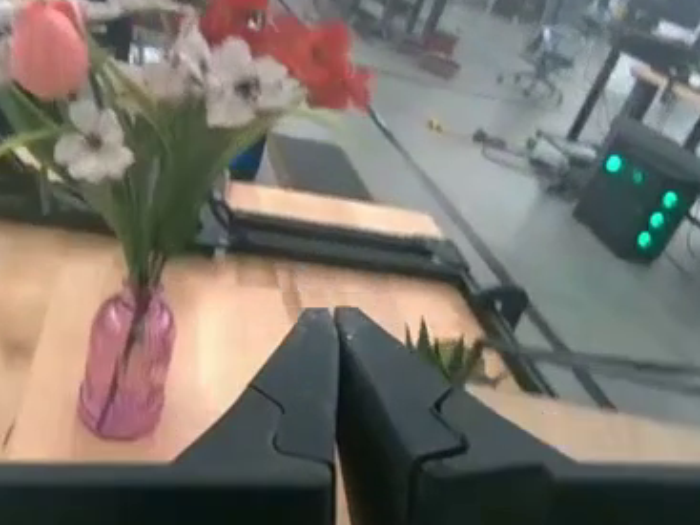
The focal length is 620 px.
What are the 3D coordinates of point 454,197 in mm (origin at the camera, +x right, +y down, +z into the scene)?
(542, -347, 3372)

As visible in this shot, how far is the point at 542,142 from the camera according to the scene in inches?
167.87

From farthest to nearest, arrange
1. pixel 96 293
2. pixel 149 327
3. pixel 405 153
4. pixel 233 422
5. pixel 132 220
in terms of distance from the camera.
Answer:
pixel 405 153 → pixel 96 293 → pixel 149 327 → pixel 132 220 → pixel 233 422

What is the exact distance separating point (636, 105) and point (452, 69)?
1.343 metres

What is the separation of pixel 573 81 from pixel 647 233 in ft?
4.706

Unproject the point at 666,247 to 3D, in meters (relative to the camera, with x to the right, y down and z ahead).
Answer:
(1.643, -0.087, 3.492)

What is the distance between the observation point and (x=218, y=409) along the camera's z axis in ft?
1.664

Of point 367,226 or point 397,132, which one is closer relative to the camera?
point 367,226

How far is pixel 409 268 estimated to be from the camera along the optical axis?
2.582 feet

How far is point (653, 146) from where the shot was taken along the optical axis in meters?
3.317

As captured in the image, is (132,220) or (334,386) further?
(132,220)

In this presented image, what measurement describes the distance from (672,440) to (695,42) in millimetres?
3950

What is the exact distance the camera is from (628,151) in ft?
11.066

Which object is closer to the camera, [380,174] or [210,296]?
[210,296]

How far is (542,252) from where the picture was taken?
10.230 feet

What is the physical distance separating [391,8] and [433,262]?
422.3 centimetres

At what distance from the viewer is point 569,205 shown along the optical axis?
12.352 ft

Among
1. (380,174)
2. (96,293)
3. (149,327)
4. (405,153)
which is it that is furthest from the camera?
(405,153)

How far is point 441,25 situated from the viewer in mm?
4545

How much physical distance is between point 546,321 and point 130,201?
2.410 m

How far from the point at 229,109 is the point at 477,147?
4021 millimetres

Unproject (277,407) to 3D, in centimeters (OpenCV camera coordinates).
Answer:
(-0.8, 1.6, 6.9)

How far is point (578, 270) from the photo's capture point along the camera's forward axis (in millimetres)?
3074
